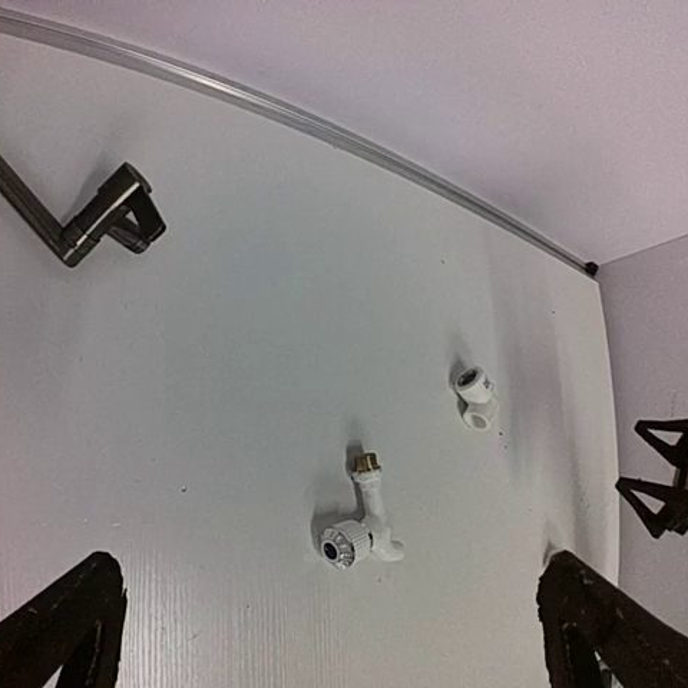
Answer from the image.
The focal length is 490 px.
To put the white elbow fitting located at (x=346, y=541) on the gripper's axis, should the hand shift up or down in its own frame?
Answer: down
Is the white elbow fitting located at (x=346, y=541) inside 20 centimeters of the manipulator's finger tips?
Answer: no
